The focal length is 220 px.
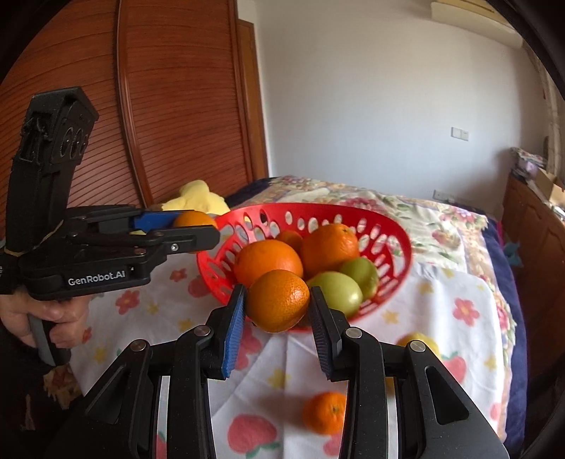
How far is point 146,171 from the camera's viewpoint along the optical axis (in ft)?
2.46

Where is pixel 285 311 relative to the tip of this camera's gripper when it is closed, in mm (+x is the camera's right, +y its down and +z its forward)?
(3, 1, -30)

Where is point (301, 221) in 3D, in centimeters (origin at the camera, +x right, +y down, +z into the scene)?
(3.8, -2.0, 34.9)

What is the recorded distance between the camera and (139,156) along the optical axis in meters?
0.70

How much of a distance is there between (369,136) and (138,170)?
178.4cm

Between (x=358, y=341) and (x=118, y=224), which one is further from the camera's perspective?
(x=118, y=224)

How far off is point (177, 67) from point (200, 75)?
0.462 ft

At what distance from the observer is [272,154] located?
2307 millimetres

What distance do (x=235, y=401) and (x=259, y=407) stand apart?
0.03m

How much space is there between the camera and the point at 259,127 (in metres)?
2.08

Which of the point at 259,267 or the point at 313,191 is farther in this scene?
the point at 313,191

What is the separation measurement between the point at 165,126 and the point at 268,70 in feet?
5.24

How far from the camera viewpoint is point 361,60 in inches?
51.10

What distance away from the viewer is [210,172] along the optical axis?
1062 mm

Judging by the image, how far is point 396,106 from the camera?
138.6cm

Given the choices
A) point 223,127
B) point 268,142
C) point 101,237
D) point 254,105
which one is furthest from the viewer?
point 268,142

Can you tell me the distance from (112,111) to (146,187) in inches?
14.51

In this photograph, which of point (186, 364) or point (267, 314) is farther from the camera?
point (267, 314)

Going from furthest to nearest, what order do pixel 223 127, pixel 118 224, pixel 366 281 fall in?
pixel 223 127, pixel 366 281, pixel 118 224

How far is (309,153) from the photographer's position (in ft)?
6.82

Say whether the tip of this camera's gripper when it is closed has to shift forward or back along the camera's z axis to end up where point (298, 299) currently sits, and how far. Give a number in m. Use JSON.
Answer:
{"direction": "back", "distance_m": 0.026}

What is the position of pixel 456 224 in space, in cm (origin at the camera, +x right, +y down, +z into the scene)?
(93.2, -5.0, 84.3)

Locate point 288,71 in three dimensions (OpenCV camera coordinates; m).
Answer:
(0.107, -1.567, 1.665)

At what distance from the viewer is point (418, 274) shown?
295 millimetres

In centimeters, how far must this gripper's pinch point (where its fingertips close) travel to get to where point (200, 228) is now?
7.1

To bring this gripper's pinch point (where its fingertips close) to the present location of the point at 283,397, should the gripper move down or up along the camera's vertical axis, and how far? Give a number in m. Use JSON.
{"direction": "down", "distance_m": 0.129}

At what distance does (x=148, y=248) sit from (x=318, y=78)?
2094mm
